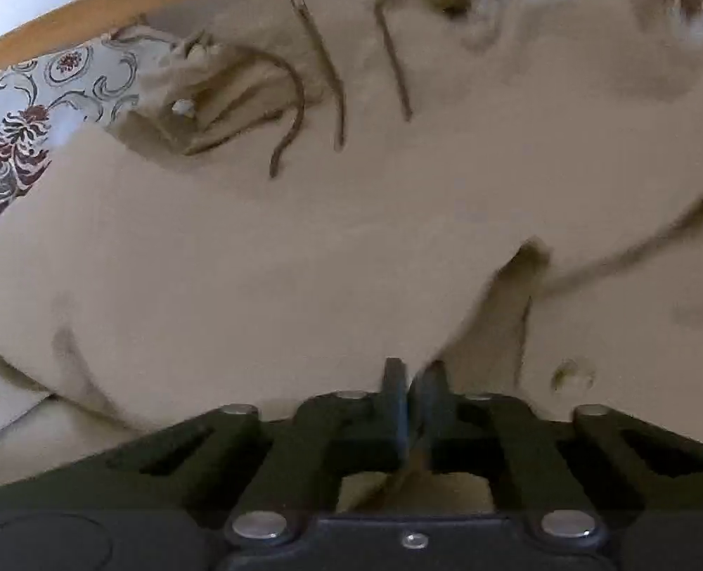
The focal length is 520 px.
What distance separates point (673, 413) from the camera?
0.436 ft

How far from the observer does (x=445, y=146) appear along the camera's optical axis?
1.078 ft

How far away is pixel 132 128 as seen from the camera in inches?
17.51

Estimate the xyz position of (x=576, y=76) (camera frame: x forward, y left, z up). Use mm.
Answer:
(311, -149, 140)

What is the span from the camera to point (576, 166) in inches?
9.96

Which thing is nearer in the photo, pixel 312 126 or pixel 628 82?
pixel 628 82

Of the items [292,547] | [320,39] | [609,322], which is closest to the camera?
[292,547]

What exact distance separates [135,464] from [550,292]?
171mm

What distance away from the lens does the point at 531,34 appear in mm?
345

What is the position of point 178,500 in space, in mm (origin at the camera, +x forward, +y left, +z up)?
(63, 23, -28)

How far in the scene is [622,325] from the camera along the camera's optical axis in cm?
17.2

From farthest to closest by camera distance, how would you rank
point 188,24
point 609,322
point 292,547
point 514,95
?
point 188,24
point 514,95
point 609,322
point 292,547

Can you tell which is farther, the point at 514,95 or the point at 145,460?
the point at 514,95

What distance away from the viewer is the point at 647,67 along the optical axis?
0.260 metres

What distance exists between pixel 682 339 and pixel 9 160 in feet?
1.922

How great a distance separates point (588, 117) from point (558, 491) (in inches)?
10.97

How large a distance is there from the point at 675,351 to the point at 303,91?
0.334m

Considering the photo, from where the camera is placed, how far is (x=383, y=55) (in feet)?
1.254

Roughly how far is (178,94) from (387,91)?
178 millimetres

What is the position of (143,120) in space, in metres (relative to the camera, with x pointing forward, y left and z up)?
(0.440, 0.194, 0.146)

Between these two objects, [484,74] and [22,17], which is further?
[22,17]

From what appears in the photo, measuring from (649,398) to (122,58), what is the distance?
25.73 inches

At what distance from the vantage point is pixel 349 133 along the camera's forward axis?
1.250 feet
